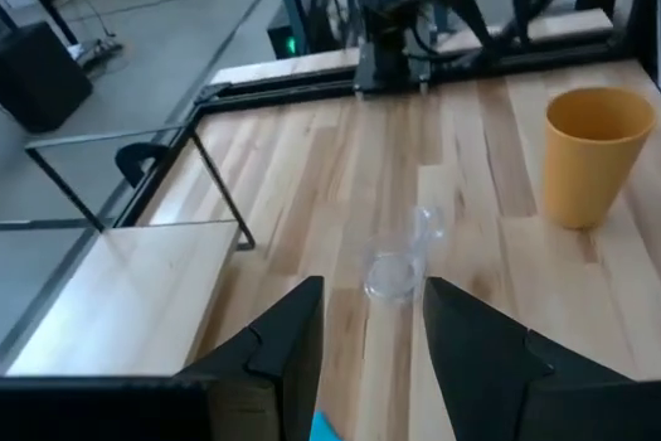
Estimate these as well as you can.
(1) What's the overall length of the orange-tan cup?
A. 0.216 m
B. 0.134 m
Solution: B
